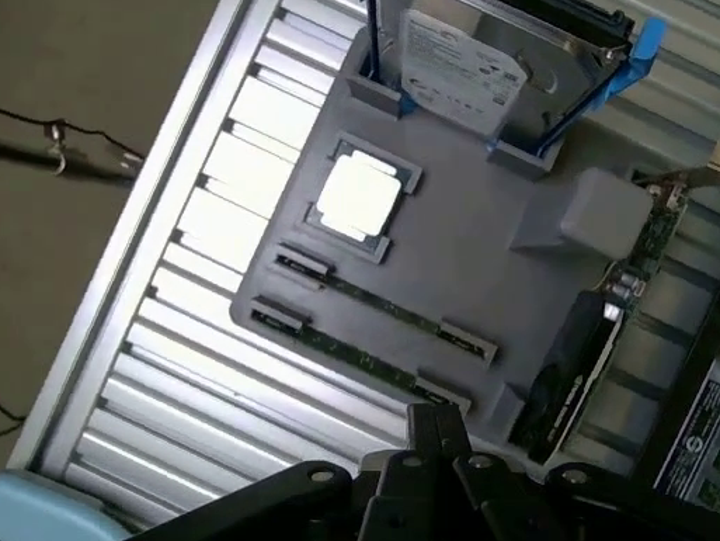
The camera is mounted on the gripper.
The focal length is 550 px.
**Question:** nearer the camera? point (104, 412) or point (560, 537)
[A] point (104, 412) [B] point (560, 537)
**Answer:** B

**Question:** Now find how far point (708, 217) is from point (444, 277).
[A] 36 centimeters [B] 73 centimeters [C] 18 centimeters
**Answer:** C

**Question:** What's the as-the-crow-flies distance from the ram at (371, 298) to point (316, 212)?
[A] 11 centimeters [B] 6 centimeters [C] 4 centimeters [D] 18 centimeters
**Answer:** B

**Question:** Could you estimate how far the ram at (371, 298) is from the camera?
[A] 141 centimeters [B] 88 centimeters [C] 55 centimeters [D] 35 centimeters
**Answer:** D

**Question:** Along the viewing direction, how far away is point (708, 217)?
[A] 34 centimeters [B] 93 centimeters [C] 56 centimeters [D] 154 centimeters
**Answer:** A

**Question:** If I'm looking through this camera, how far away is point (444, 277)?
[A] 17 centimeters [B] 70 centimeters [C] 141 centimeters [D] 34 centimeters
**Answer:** D

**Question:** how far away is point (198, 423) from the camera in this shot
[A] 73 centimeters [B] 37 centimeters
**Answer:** B

